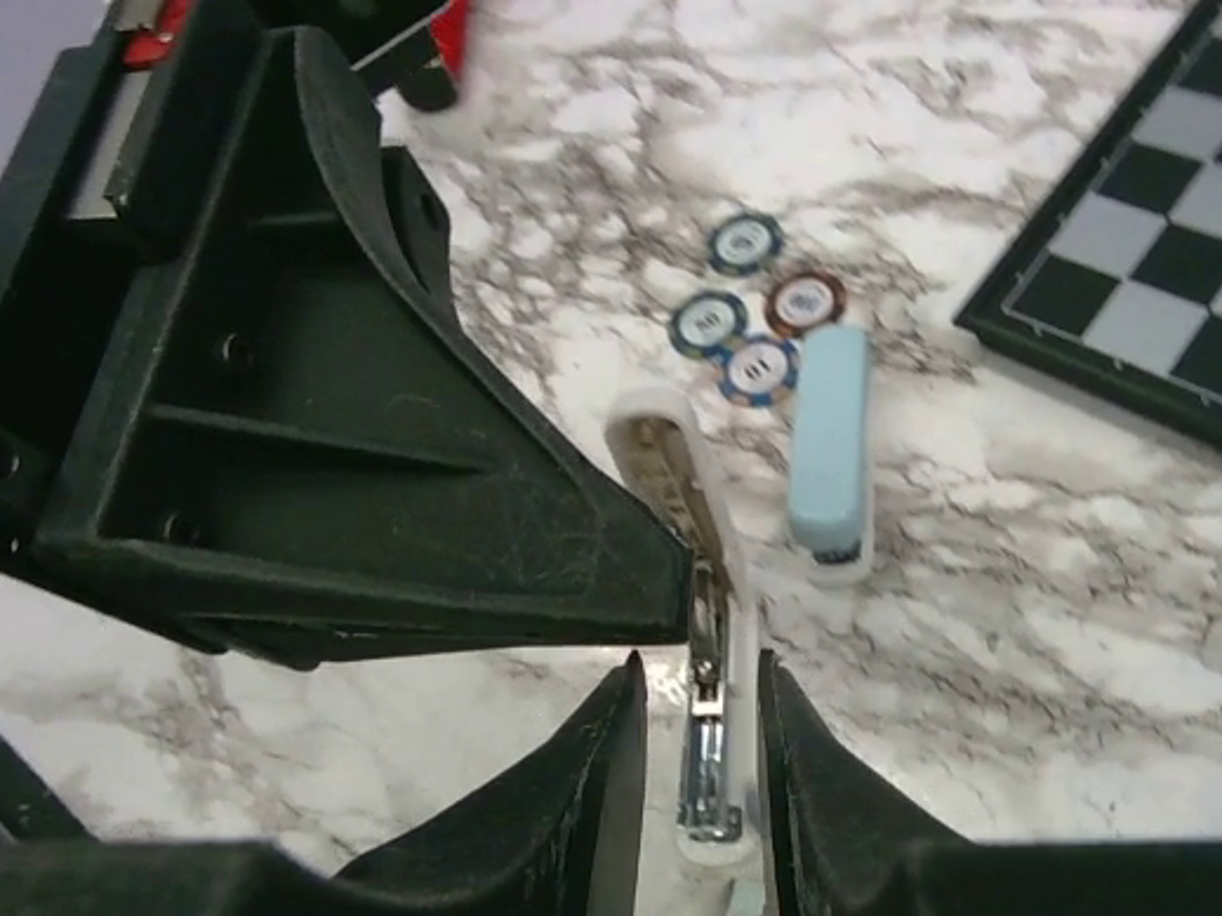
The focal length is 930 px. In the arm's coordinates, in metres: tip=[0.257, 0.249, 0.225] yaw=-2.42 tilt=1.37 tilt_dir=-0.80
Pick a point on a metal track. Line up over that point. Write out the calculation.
Metal track: pixel (709, 707)
Where the gripper would land: (700, 692)
Offset right in the picture: about -0.047 m
Offset up in the picture: about 0.064 m
Picture right, in the arm's axes = (cos(yaw), sin(yaw)) = (cos(-2.42), sin(-2.42)) = (-0.751, -0.661)
Picture up, in the arm's axes = (-sin(yaw), cos(yaw)) = (0.661, -0.751)
Move = offset right * picture right + offset up * picture up = -0.047 * (-0.751, -0.661) + 0.064 * (0.661, -0.751) = (0.078, -0.017) m
Target = tip + move = (0.257, 0.249) + (0.078, -0.017) = (0.335, 0.232) m
Distance to move = sqrt(0.078^2 + (-0.017)^2) = 0.080 m
Lined up to begin with (within 0.02 m)? 0.080 >= 0.02, so no
